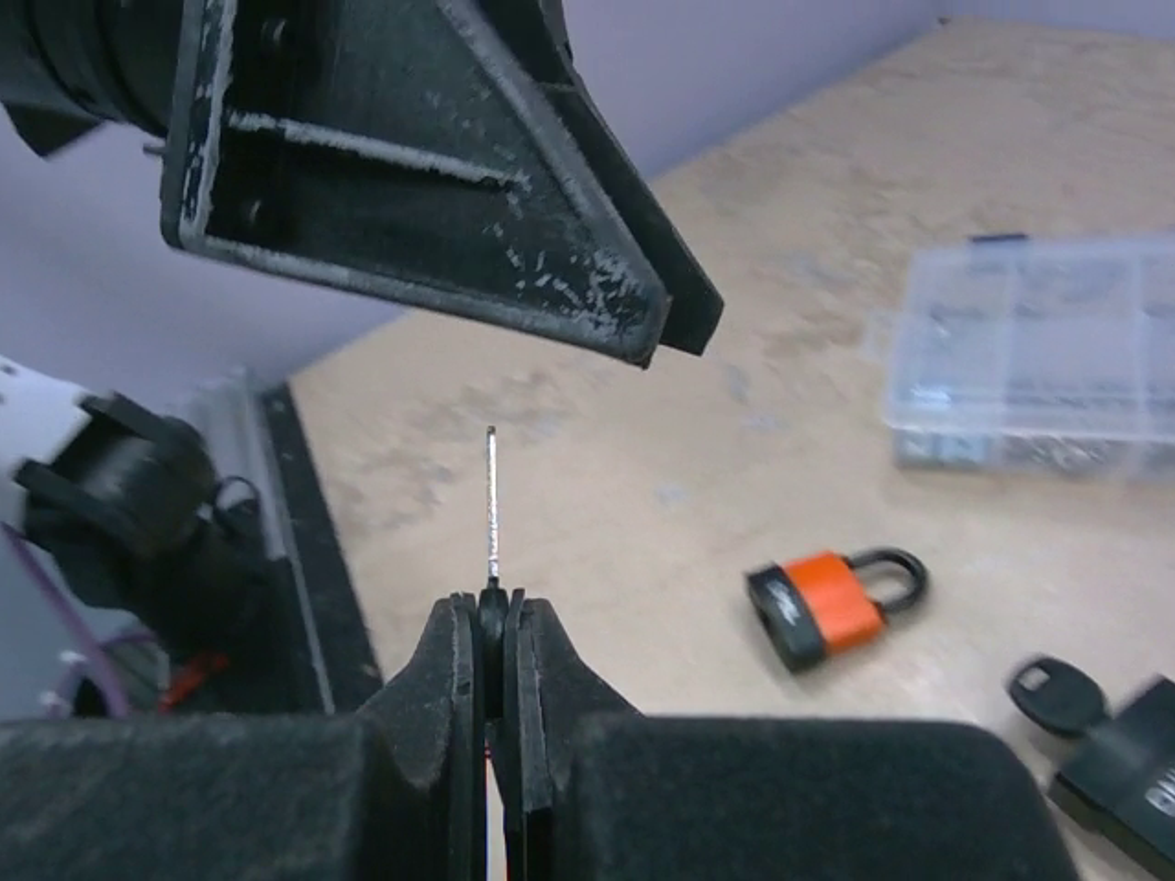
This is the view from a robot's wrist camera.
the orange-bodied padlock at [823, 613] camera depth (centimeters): 32.9
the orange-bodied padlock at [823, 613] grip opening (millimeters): 41
